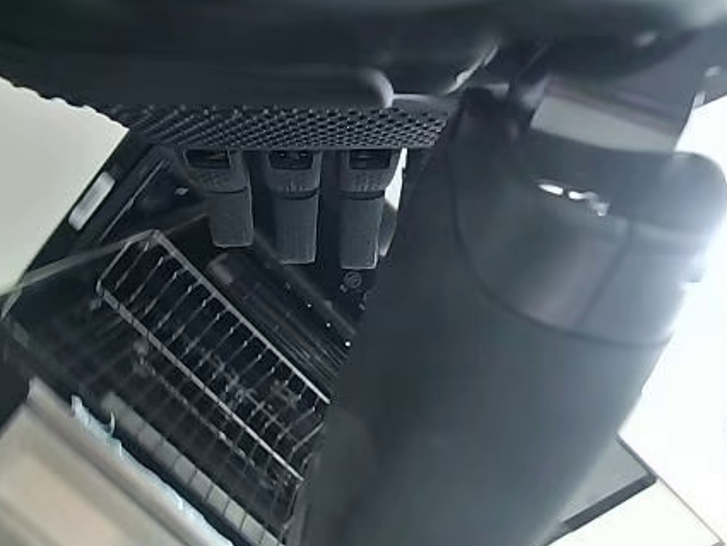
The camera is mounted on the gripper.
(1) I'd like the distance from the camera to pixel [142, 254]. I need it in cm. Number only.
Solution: 55.9
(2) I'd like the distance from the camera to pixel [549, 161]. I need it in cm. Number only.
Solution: 6.1
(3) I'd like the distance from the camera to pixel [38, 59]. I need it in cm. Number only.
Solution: 5.7
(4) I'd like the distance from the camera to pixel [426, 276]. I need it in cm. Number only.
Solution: 7.3
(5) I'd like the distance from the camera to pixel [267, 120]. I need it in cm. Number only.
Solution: 8.6
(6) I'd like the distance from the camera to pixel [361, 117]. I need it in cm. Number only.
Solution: 8.6
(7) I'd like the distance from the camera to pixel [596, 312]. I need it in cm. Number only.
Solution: 6.5
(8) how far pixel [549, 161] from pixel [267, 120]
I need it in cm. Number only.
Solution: 4.7
